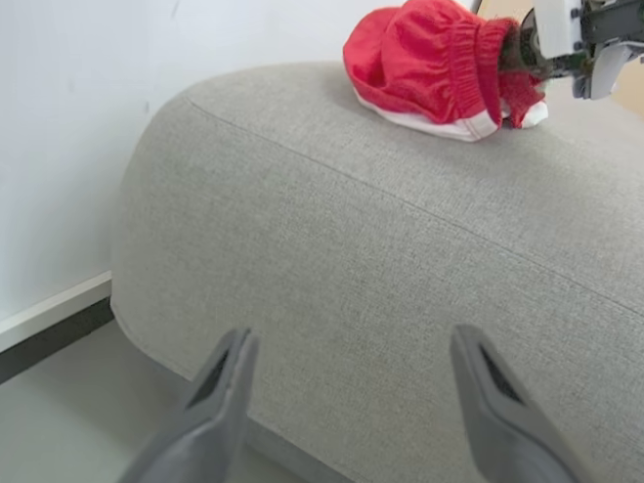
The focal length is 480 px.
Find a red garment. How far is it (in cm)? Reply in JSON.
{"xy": [424, 64], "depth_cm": 33.0}
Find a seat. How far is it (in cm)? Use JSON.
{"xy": [498, 273], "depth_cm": 29.1}
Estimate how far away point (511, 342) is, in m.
0.29
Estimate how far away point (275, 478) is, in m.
0.48
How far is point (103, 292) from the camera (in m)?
0.55
